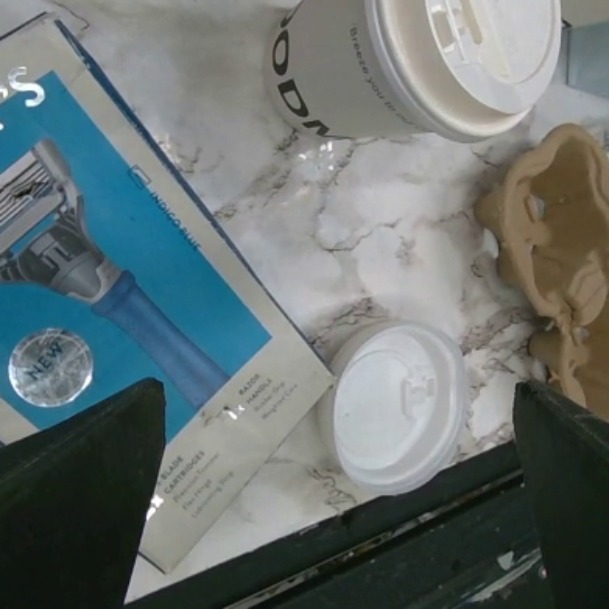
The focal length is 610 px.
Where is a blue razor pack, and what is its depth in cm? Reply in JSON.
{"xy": [52, 260], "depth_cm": 21.8}
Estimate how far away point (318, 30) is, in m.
0.239
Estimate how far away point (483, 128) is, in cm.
22.6
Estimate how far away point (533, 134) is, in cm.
41.3
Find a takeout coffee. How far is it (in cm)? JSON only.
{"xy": [424, 35], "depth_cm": 19.6}
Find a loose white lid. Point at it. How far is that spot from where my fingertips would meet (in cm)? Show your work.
Where the fingertips would meet: pixel (339, 391), depth ≈ 14.9 cm
Loose white lid: pixel (401, 405), depth ≈ 33.7 cm
Ahead = object depth − fingertip depth = 33.7 − 14.9 = 18.8 cm
Right of the fingertips ≈ 2.6 cm
Down from the fingertips ≈ 3.2 cm
Total distance = √(ahead² + right² + down²) = √(18.8² + 2.6² + 3.2²) = 19.2 cm
